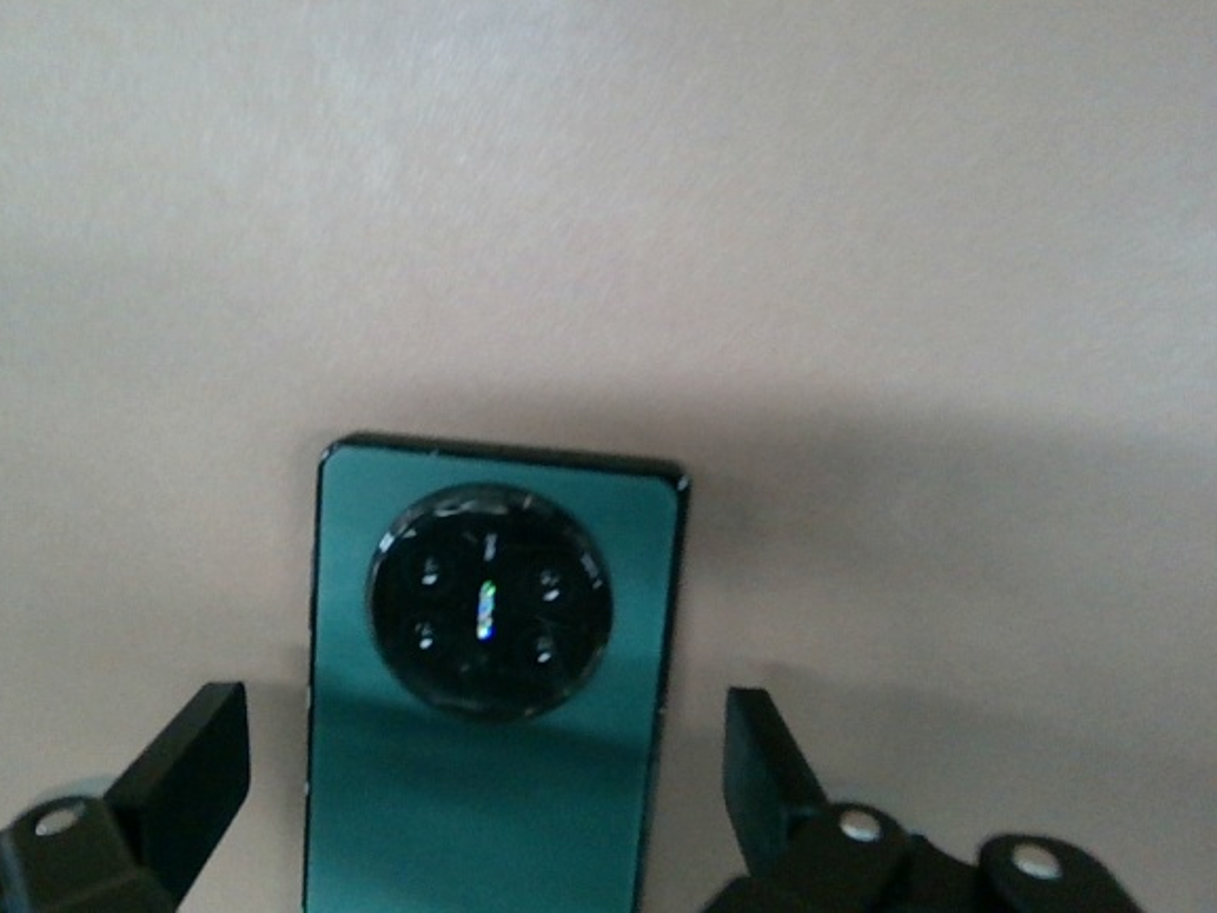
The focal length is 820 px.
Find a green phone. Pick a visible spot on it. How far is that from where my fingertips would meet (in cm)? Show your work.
Where the fingertips would meet: at (493, 707), depth ≈ 16.4 cm
Green phone: at (484, 686), depth ≈ 15.2 cm
Ahead = object depth − fingertip depth = 15.2 − 16.4 = -1.2 cm
Right of the fingertips ≈ -0.1 cm
Down from the fingertips ≈ -0.8 cm
Distance = √(ahead² + right² + down²) = √((-1.2)² + (-0.1)² + (-0.8)²) = 1.4 cm
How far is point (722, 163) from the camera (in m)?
0.154
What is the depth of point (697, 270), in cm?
15.7
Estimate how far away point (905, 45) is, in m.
0.148
